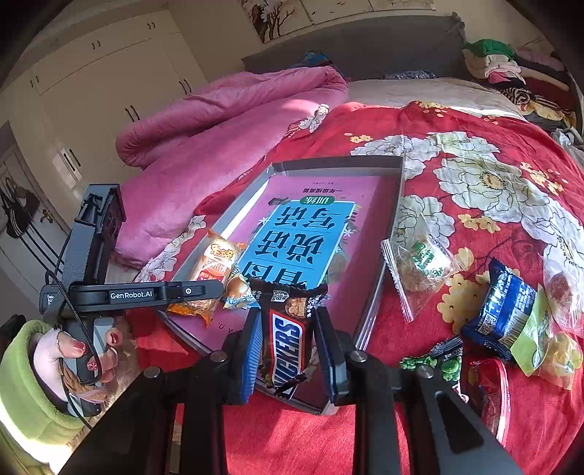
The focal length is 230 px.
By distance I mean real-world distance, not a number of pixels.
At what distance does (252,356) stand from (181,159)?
0.510m

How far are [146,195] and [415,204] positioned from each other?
0.446 metres

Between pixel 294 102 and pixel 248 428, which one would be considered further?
pixel 294 102

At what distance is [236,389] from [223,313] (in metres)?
0.165

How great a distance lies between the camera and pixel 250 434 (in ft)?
0.436

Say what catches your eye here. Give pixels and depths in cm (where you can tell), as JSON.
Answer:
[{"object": "clear packet", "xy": [420, 267]}, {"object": "blue packet", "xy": [504, 311]}, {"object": "green-yellow packet", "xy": [540, 347]}, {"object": "red flowered bedspread", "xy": [475, 175]}, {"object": "pink quilt", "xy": [219, 121], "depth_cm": 65.7}]

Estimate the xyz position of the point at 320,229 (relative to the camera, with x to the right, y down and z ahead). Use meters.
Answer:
(0.035, -0.030, 0.255)

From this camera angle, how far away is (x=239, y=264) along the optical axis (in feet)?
0.875

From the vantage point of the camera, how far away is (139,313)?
282mm

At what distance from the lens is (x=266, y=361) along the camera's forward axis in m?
0.115

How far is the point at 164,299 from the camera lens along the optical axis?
0.148 meters

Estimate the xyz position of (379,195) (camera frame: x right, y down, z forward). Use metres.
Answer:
(0.112, -0.075, 0.257)

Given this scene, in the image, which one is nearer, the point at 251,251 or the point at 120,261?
the point at 251,251

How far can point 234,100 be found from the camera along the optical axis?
0.627m

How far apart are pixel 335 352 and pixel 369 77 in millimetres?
2067

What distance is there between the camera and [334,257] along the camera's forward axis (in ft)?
0.725

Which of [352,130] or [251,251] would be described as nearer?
[251,251]

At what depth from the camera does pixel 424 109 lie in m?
0.410
